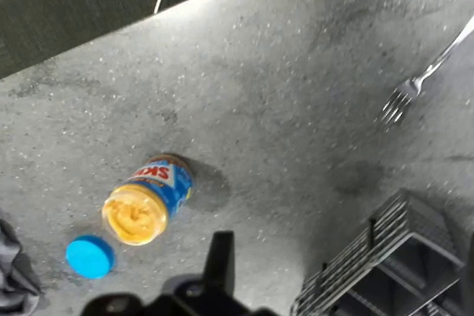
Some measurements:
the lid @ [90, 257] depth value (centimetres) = 66.6
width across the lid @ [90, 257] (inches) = 2.9
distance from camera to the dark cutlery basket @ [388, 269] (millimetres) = 508
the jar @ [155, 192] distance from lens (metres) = 0.499
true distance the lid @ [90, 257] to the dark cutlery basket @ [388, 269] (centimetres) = 44.3
